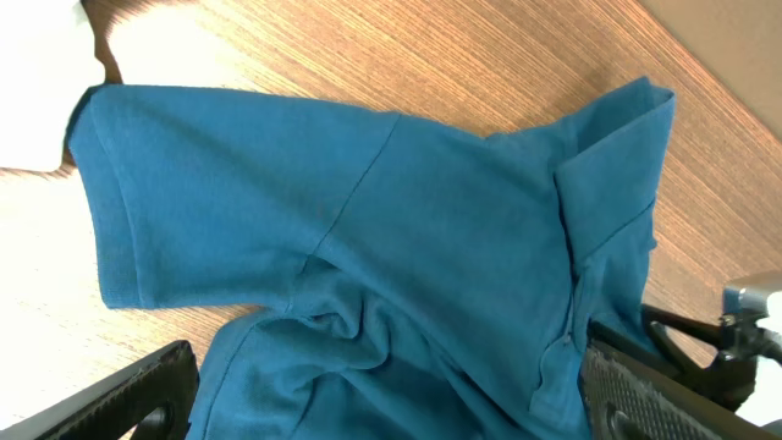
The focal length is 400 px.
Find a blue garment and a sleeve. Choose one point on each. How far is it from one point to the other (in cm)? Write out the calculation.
Blue garment: at (433, 246), depth ≈ 28.5 cm
Sleeve: at (221, 170), depth ≈ 23.9 cm
Difference in the image plane ≈ 14.1 cm
Depth difference = 28.5 - 23.9 = 4.6 cm
Total distance = √(difference in the image plane² + depth difference²) = √(14.1² + 4.6²) = 14.8 cm
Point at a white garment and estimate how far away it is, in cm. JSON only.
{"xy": [50, 71], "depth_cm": 22.3}
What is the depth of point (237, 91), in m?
0.255
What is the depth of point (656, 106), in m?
0.296
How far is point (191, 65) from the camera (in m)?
0.252
